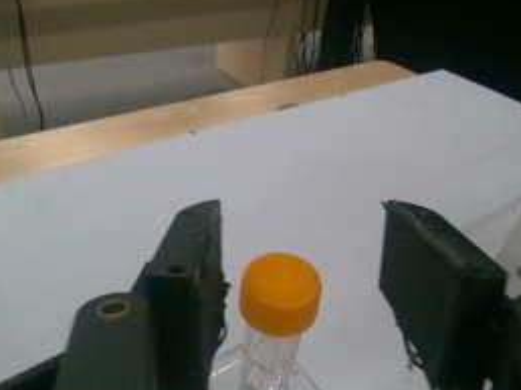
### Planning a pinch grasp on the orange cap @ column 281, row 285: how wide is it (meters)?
about 0.020 m

